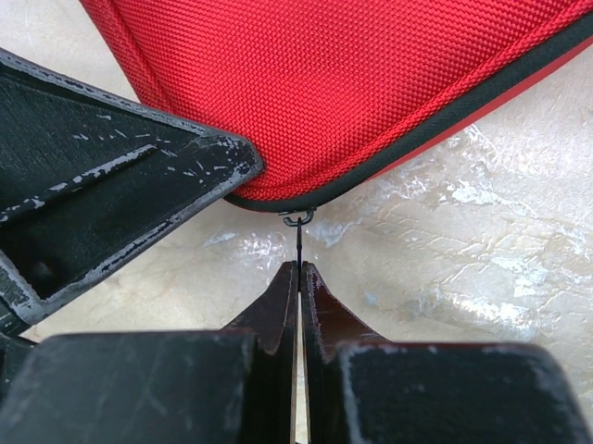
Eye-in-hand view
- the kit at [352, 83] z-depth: 11.2 cm.
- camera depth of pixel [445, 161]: 20.1 cm.
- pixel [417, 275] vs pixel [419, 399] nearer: Pixel [419, 399].
